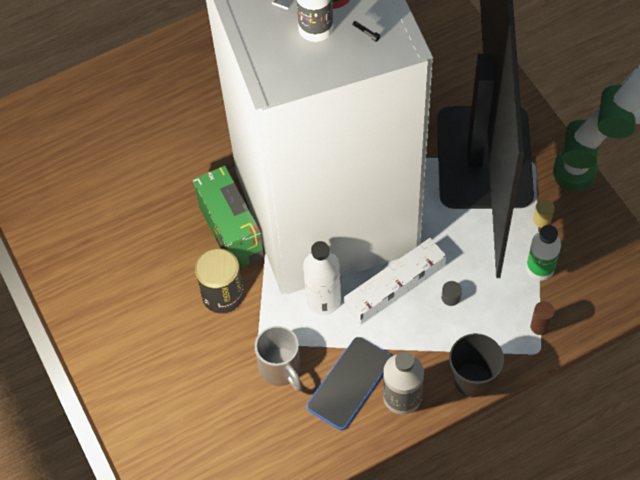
> Camera distance of the box near (395, 281)?
About 2.24 metres.
> From where this photo was taken, how far away is the bottle near (543, 253)?
About 2.20 metres.
> The monitor near (502, 128) is less than 5 metres from camera, true? (yes/no)
Yes.
> Let me know the depth of the spot at pixel (335, 413).
About 2.16 metres.
